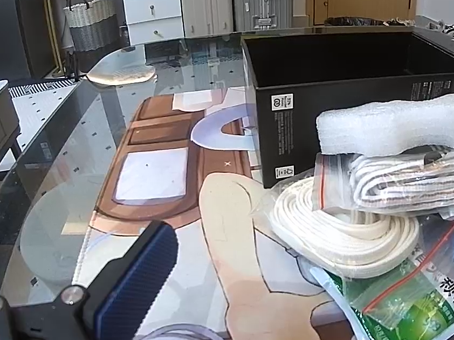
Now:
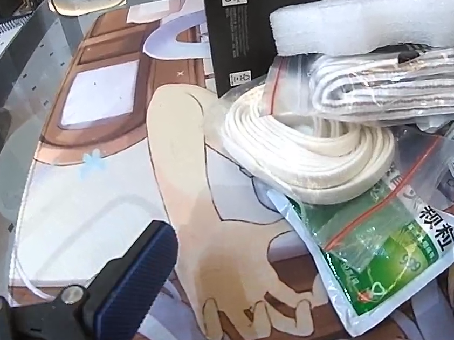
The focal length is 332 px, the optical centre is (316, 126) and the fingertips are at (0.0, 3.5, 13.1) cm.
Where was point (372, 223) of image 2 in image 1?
[399, 293]
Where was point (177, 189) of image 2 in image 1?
[230, 264]
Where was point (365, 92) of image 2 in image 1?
[397, 189]
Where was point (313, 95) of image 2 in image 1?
[354, 192]
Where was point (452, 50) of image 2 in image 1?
out of view
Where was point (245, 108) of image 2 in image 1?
[291, 198]
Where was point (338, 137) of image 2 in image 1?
[372, 224]
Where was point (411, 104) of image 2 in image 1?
[434, 197]
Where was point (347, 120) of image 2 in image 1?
[381, 212]
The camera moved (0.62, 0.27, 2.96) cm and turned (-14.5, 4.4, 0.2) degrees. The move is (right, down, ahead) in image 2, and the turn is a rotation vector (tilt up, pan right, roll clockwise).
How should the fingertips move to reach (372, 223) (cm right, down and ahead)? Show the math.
Same point in image 1: (399, 293)
Lens distortion: too large to triangulate
Estimated depth ≈ 11.9 cm
Right of the camera ≈ 2.1 cm
Down from the camera ≈ 3.6 cm
Offset = (right, down, depth) - fingertips = (2.1, 3.6, 11.9) - (0.0, 3.5, 13.1) = (2.1, 0.1, -1.2) cm
Between the fingers? maybe
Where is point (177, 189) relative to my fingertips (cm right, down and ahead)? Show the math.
Same point in image 1: (230, 264)
Lens distortion: too large to triangulate
Estimated depth ≈ 14.6 cm
Right of the camera ≈ -6.6 cm
Down from the camera ≈ 3.0 cm
Offset = (right, down, depth) - fingertips = (-6.6, 3.0, 14.6) - (0.0, 3.5, 13.1) = (-6.6, -0.5, 1.5) cm
Between the fingers? no
